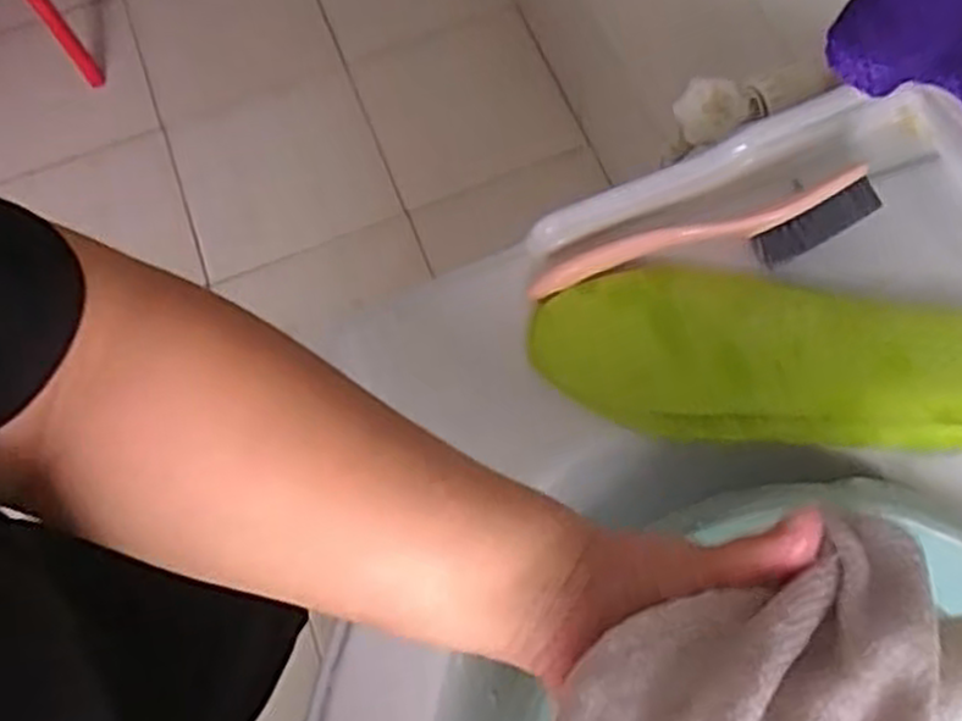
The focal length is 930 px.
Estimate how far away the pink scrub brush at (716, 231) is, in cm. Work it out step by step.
Edge pixels: (528, 285), (857, 182)
Physical span across the view ≈ 18.3 cm
Span in the image = √((857 − 528)² + (285 − 182)²) = 345 px
Depth = focal length × physical span / span in the image = 930 × 18.3 / 345 = 49.3 cm
